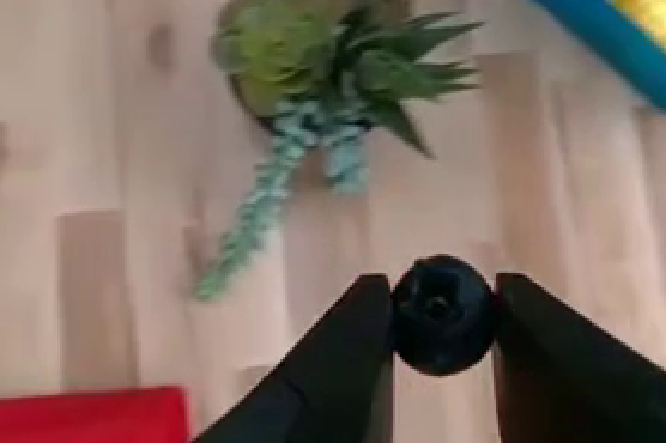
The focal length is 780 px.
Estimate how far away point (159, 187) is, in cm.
46.7
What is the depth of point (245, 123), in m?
0.478
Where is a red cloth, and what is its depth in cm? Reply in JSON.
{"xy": [82, 429], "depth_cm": 42.0}
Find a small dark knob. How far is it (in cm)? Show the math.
Location: (444, 298)
Edge pixels: (446, 257), (446, 374)
Apparent size = 374 - 257 = 117 px
True size ≈ 1.5 cm
Distance = focal length * true size / apparent size = 780 * 1.5 / 117 = 10.0 cm
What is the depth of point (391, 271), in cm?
45.9
